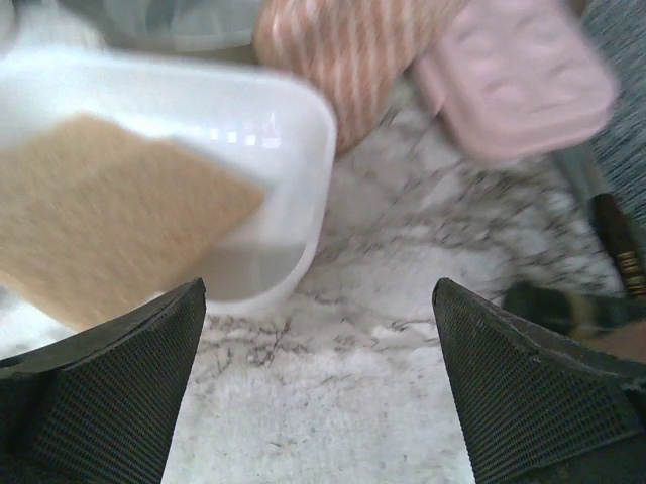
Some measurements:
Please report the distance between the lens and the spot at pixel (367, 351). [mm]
Maybe 260 mm.
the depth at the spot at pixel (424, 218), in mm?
I'd say 295 mm.
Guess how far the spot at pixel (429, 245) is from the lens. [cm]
Depth: 28.7 cm.
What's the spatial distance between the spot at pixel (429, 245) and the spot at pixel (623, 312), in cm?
About 12.2 cm, straight-line.
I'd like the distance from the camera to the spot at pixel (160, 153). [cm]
Roughly 28.2 cm.
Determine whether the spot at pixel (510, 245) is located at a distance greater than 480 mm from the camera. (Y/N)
N
